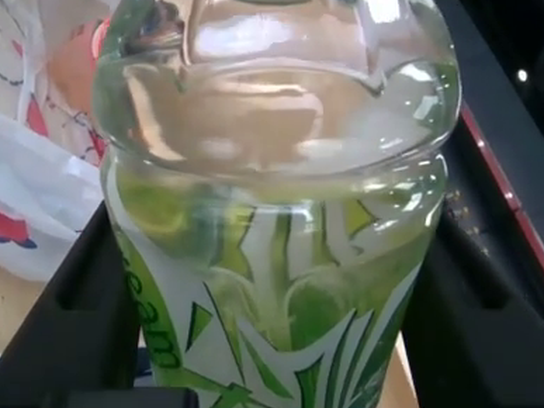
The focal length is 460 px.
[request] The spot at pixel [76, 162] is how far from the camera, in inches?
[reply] It's roughly 9.1 in from the lens.
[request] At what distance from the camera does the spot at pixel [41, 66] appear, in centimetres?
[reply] Maybe 31.1 cm.
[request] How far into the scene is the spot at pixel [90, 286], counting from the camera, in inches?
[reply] About 3.4 in.
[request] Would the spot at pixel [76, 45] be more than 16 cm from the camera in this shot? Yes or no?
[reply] yes
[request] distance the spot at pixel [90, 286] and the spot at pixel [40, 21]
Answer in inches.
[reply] 12.6 in or so.
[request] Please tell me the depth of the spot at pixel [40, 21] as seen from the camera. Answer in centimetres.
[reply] Depth: 32.7 cm.
